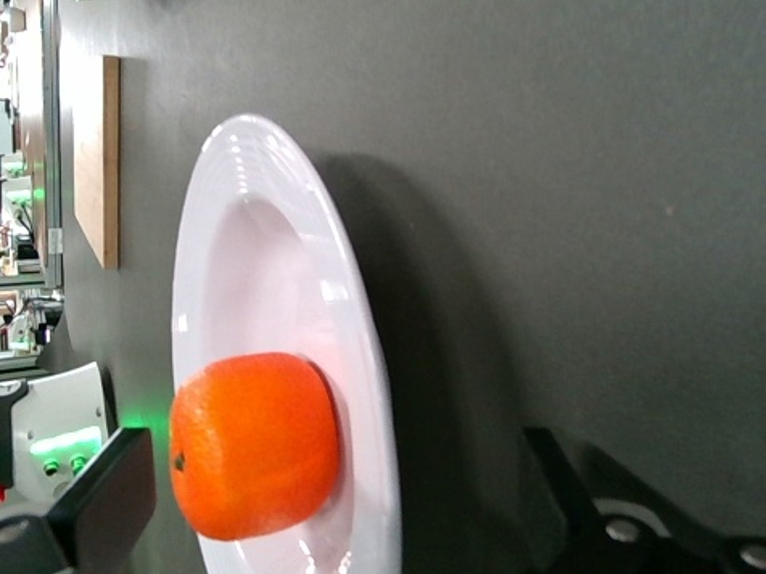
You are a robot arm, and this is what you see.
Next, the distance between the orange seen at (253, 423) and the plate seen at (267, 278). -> About 8 cm.
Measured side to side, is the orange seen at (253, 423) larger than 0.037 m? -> yes
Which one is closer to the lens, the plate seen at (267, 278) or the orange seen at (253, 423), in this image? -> The orange, by the look of it.
